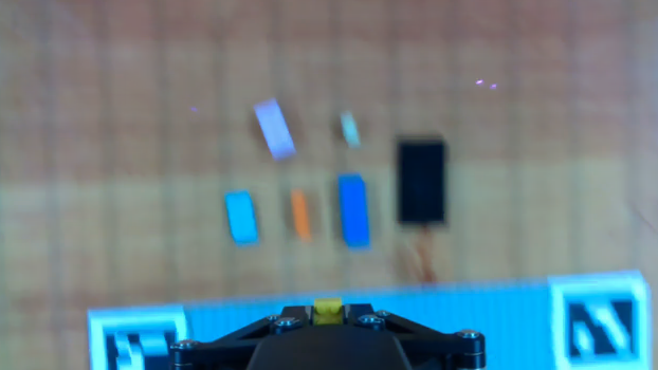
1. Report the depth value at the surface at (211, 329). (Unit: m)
It's about 0.330 metres away.
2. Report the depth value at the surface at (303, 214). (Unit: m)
It's about 0.326 metres away.
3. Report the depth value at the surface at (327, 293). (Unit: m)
It's about 0.332 metres away.
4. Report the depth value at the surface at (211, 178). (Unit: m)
It's about 0.333 metres away.
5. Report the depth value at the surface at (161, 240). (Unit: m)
It's about 0.333 metres away.
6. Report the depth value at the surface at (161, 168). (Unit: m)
It's about 0.333 metres away.
